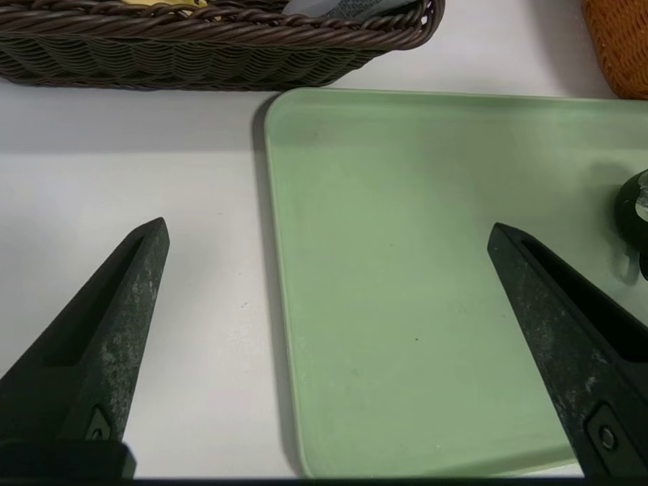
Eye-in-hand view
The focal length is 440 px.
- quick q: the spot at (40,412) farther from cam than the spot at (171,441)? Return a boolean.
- False
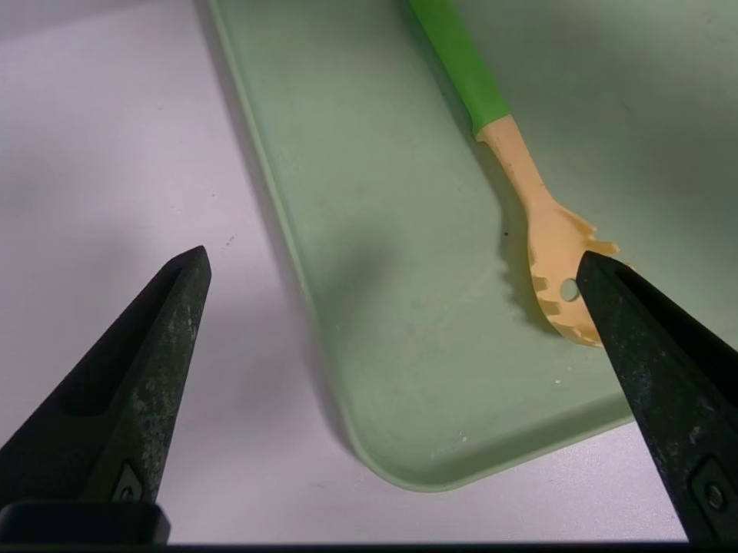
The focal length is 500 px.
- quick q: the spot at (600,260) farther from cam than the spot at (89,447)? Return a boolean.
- True
